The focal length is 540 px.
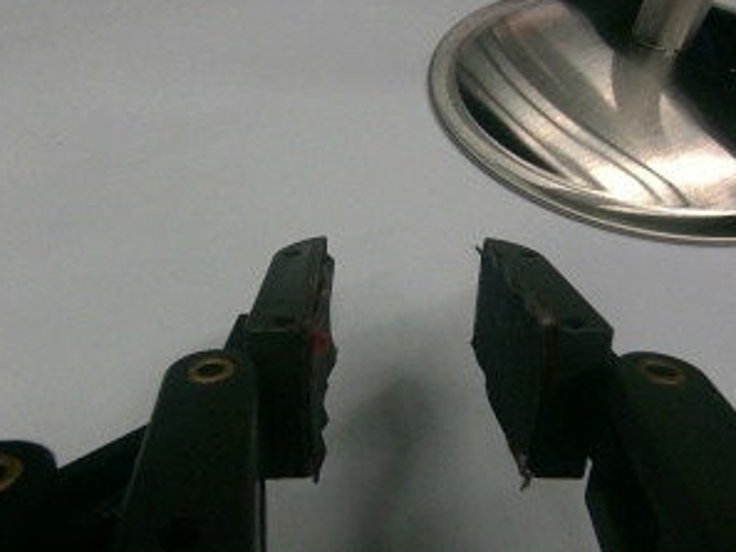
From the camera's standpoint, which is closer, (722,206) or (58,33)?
(722,206)

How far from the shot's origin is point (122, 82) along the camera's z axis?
0.194 m

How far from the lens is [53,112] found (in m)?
0.184

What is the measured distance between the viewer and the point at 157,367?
0.121m

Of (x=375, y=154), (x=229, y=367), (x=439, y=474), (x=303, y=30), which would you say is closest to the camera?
(x=229, y=367)

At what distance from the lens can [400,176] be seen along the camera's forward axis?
16.0 centimetres

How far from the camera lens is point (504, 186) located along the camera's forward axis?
157mm

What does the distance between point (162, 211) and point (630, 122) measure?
14.3 cm

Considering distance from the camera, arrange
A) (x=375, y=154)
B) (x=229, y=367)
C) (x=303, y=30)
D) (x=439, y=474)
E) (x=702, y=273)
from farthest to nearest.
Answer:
(x=303, y=30), (x=375, y=154), (x=702, y=273), (x=439, y=474), (x=229, y=367)

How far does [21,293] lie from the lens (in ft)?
0.441

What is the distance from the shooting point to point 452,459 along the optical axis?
0.108m

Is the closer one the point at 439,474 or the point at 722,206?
the point at 439,474

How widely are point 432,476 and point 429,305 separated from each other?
41 mm

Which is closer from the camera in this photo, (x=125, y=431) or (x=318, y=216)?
(x=125, y=431)

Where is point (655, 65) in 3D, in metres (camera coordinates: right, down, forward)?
(0.097, -0.072, 0.182)

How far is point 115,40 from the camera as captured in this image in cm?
21.3

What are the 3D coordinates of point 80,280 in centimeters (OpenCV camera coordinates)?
(-7.5, 0.1, 13.7)

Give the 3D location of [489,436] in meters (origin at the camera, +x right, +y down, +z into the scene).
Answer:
(0.025, 0.033, 0.111)

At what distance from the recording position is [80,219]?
0.151 metres

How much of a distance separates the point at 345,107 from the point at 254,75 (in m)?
0.040

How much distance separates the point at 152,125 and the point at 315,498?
0.135 meters

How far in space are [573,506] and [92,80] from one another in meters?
0.206

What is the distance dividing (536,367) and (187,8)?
0.760 feet
